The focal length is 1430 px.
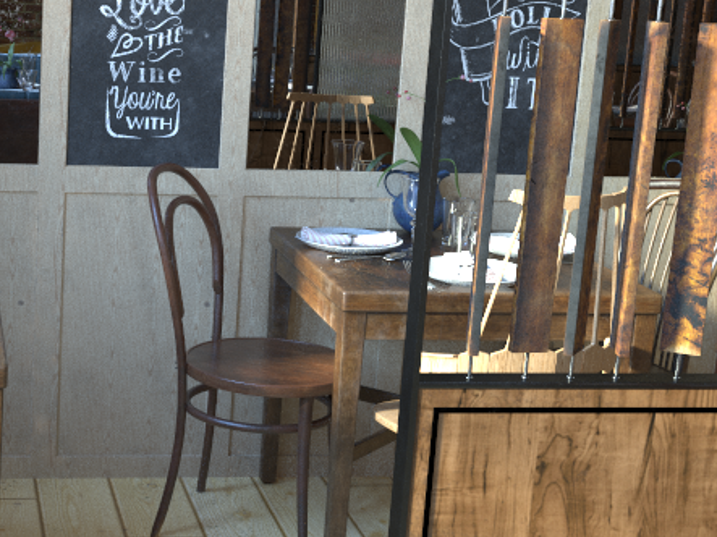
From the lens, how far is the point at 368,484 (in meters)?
4.08

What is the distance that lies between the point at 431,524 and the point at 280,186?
1.78 metres

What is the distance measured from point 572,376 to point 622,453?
0.49 ft

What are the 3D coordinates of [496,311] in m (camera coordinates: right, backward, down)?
(0.30, -3.30, 0.10)

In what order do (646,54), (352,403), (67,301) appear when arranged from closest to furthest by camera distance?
(646,54) < (352,403) < (67,301)

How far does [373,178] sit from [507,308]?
782mm

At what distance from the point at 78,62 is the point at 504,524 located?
6.30 ft

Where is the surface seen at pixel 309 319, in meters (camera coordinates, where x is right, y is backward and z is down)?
(-0.14, -4.00, 0.14)

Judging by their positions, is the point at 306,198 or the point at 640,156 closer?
the point at 640,156

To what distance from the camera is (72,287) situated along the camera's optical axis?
3788 millimetres

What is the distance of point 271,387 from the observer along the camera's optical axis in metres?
3.38

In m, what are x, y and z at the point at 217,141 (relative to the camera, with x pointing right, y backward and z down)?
(-0.38, -3.81, -0.34)

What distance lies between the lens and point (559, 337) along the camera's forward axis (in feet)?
11.0

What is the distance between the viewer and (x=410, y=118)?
3.94 metres

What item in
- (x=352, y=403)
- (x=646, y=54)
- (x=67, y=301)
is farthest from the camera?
(x=67, y=301)

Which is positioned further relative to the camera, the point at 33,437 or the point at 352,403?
the point at 33,437

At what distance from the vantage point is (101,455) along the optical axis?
3.92 metres

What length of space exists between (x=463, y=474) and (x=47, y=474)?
1941 millimetres

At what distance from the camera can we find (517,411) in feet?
7.34

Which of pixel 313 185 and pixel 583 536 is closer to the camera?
pixel 583 536

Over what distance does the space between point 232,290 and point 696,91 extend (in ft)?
6.25

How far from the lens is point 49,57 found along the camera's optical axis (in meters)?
3.63

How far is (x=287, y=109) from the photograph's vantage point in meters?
3.84
